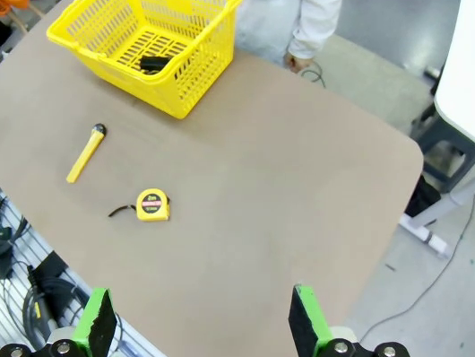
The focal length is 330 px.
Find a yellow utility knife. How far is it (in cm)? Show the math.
Position in the image: (98, 133)
Endpoints: (72, 182), (102, 124)
Span in pixels = √((102 - 72)² + (182 - 124)²) = 65 px
Actual span ≈ 14.1 cm
Depth = focal length × actual span / span in pixels = 330 × 14.1 / 65 = 71.6 cm
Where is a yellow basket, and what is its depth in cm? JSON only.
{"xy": [132, 16], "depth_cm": 72.2}
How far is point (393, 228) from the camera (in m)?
0.51
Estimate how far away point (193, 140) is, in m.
0.64
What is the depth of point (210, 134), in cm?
63.3
